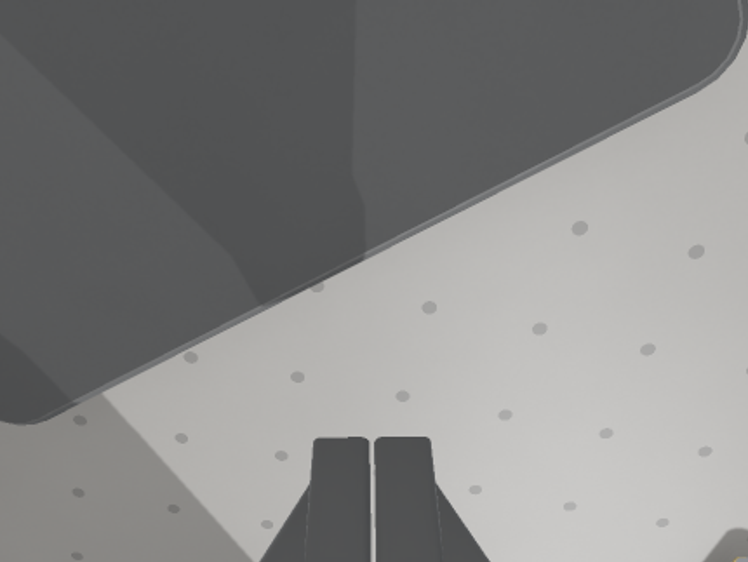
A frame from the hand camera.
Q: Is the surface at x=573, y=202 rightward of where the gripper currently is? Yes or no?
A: yes
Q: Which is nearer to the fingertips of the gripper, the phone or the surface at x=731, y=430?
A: phone
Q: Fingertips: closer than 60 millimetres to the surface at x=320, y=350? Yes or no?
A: yes
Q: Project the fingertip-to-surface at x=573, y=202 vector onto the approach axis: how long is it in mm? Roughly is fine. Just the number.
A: 33
